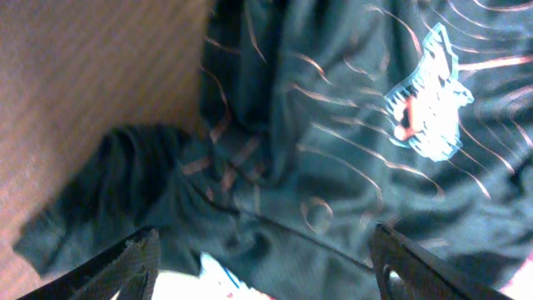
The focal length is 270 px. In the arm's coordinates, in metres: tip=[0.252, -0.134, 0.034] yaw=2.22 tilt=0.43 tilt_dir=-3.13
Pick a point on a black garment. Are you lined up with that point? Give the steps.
Black garment: at (271, 195)
Going straight down, the gripper lands at: (242, 211)
Gap right in the picture ≈ 0.015 m
Gap up in the picture ≈ 0.008 m
Picture right, in the arm's axes = (cos(yaw), sin(yaw)) = (cos(2.22), sin(2.22)) = (-0.605, 0.797)
Picture up, in the arm's axes = (-sin(yaw), cos(yaw)) = (-0.797, -0.605)
Move = gap right × picture right + gap up × picture up = 0.015 × (-0.605, 0.797) + 0.008 × (-0.797, -0.605) = (-0.015, 0.007) m
Goal = tip + move = (0.252, -0.134) + (-0.015, 0.007) = (0.237, -0.127) m
Distance to move = √((-0.015)² + 0.007²) = 0.017 m
Lined up (within 0.02 m)? 0.017 < 0.02, so yes
